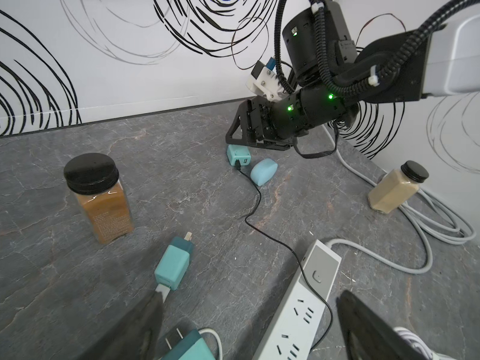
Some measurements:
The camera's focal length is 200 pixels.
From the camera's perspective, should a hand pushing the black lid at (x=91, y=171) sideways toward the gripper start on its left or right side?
left

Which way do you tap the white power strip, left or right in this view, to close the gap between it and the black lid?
left

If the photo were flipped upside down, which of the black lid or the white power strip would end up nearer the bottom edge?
the black lid

